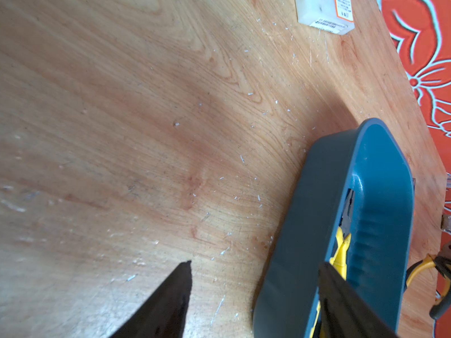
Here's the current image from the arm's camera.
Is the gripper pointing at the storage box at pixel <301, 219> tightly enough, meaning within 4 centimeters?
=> nope
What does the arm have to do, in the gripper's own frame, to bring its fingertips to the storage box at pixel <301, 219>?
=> 4.6 centimeters to the right, 3.4 centimeters down, 7.2 centimeters forward
